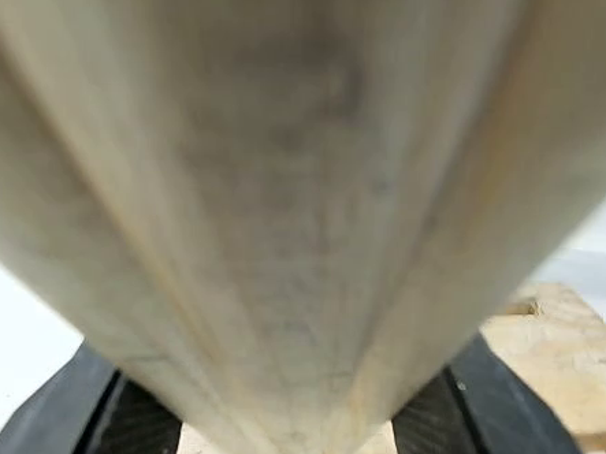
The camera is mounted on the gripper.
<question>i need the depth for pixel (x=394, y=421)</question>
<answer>Around 7.6 centimeters.</answer>
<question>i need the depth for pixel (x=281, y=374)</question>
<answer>Around 6.1 centimeters.</answer>
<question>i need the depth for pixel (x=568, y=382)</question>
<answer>Around 15.9 centimeters.</answer>
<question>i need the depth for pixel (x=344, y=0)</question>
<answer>Around 3.4 centimeters.</answer>
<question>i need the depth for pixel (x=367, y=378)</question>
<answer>Around 6.4 centimeters.</answer>
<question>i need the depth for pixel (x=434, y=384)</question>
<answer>Around 6.3 centimeters.</answer>
